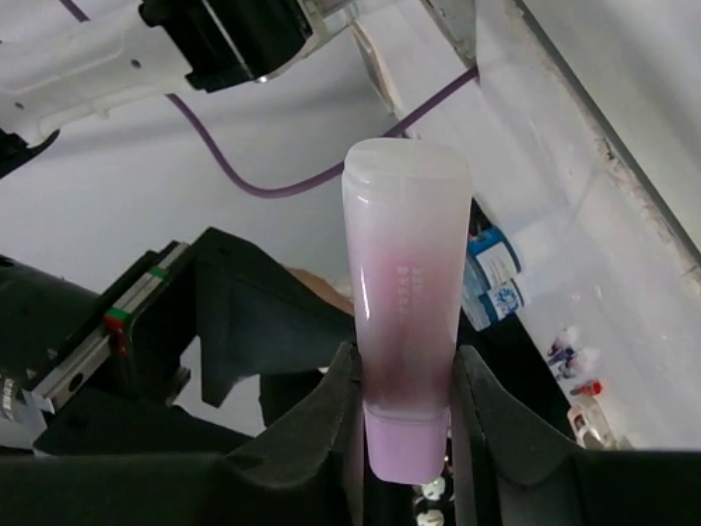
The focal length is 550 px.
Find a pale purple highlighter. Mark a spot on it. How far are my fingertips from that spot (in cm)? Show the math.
Where the fingertips would meet: pixel (412, 352), depth ≈ 14.9 cm
Pale purple highlighter: pixel (407, 189), depth ≈ 10.1 cm
Forward = object depth − fingertip depth = 10.1 − 14.9 = -4.8 cm
Right of the fingertips ≈ 0.0 cm
Down from the fingertips ≈ -3.7 cm
Straight-line distance = √(forward² + right² + down²) = √((-4.8)² + 0.0² + (-3.7)²) = 6.1 cm
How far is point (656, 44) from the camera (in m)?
0.194
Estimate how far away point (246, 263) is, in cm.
21.6
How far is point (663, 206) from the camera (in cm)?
25.3
